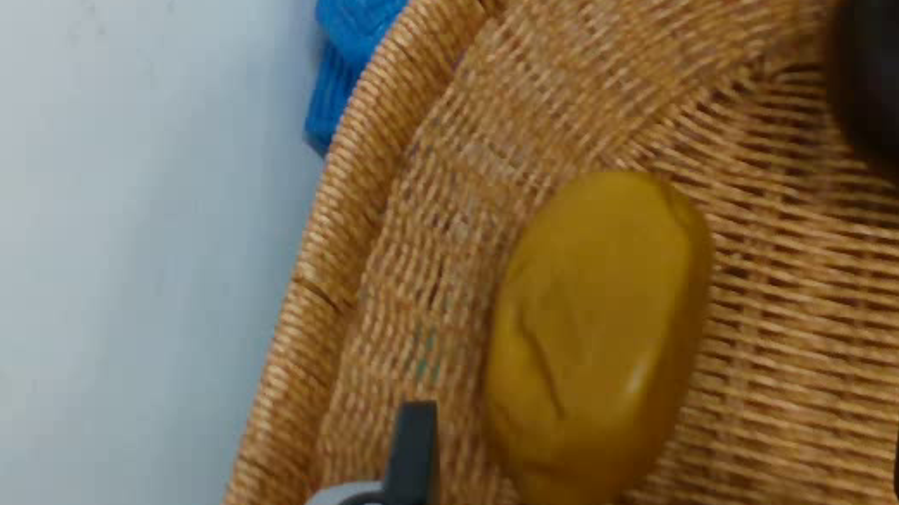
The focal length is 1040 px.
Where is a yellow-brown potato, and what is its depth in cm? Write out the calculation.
Pixel: (601, 305)
Edges: (493, 317), (690, 369)
Size in pixels = sqrt((690 - 493)^2 + (369 - 317)^2) = 204 px
Real size: about 5.2 cm
Distance from the camera = focal length * real size / size in pixels = 1040 * 5.2 / 204 = 26.5 cm
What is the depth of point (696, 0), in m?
0.32
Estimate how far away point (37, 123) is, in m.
0.38
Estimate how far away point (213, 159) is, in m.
0.46
